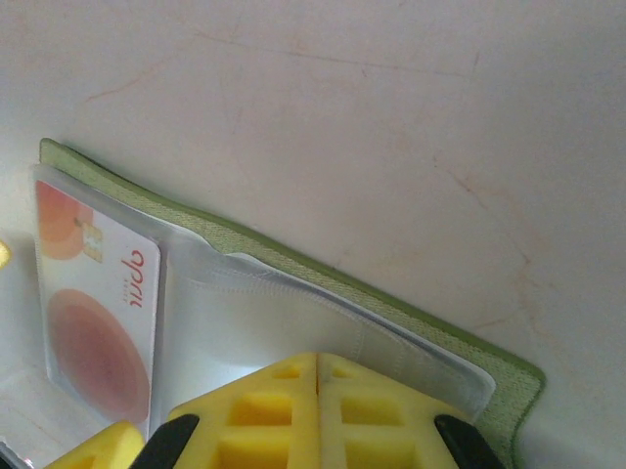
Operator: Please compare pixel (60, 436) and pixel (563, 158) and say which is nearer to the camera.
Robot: pixel (563, 158)
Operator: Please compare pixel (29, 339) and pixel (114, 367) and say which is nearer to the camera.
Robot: pixel (114, 367)
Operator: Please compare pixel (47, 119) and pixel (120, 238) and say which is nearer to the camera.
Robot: pixel (120, 238)
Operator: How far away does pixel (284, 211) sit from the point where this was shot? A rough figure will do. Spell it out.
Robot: ninety-three millimetres
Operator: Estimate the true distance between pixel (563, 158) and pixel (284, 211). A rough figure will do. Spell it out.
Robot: fifty-seven millimetres
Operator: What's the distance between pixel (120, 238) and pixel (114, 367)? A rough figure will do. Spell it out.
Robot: fifty-one millimetres
